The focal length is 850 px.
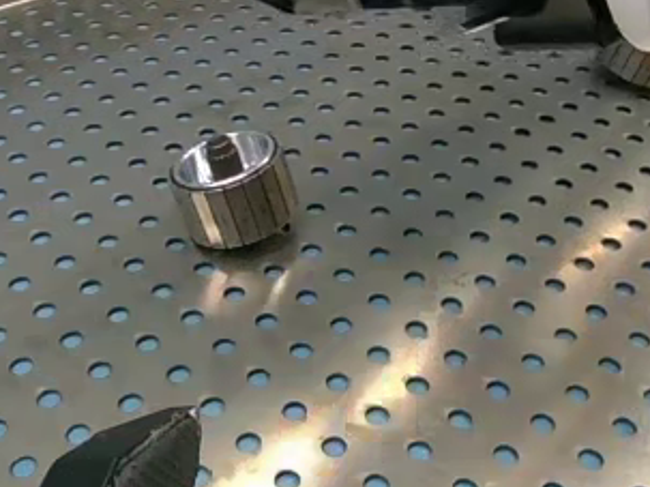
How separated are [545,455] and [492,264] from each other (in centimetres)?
7.5

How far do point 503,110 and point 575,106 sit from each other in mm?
32

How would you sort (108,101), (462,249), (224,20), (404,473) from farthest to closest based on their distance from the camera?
(224,20) → (108,101) → (462,249) → (404,473)

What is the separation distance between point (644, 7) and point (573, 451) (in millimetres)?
110

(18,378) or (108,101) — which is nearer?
(18,378)

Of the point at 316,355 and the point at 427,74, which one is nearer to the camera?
the point at 316,355

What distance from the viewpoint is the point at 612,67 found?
0.37 m

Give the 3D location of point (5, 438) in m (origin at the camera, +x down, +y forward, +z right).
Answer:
(0.050, 0.212, -0.081)

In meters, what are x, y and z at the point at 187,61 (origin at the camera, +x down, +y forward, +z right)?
(-0.077, 0.366, -0.058)

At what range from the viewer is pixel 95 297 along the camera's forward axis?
9.99 inches

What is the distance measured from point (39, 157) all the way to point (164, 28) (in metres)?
0.11

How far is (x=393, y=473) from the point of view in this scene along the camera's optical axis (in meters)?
0.21

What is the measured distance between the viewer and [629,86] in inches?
14.33

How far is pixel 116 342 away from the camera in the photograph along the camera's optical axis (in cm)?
24.0

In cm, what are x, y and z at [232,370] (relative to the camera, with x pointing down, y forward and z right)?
(3.5, 23.3, -2.5)

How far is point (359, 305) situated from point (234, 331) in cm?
3.8

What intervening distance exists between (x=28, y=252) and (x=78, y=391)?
0.06 meters

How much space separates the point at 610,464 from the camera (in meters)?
0.21

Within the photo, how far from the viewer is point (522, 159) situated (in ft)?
1.04

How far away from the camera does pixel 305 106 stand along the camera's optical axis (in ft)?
1.12

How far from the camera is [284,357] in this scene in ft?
0.78

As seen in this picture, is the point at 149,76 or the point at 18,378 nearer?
the point at 18,378

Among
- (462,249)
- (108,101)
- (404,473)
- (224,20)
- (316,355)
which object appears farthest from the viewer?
(224,20)
